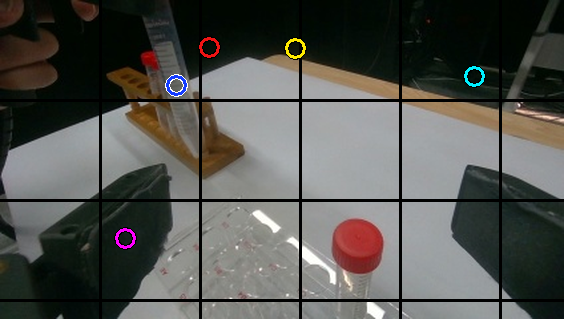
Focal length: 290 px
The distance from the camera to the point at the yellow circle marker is 71.4 inches.
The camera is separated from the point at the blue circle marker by 7.2 inches.
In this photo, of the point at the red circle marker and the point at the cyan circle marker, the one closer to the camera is the point at the red circle marker.
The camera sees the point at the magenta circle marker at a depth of 2.5 inches.
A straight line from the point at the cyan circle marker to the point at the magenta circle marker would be 71.5 inches long.
